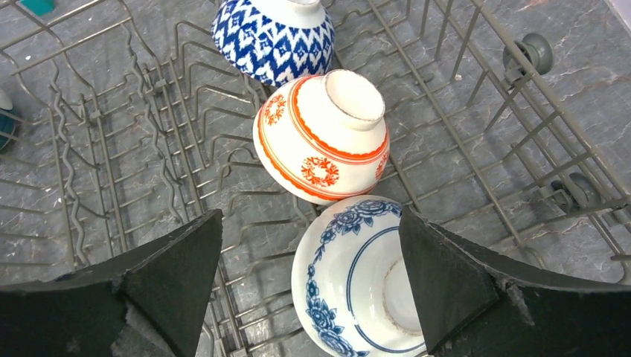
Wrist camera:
gripper pushed 0.1 m where it points... still short of the blue floral bowl at pixel (272, 35)? Reply YES or NO.
Answer: YES
How big is the sideways gap from the hand to the blue floral bowl at pixel (272, 35), and which way?
Answer: 0.031 m left
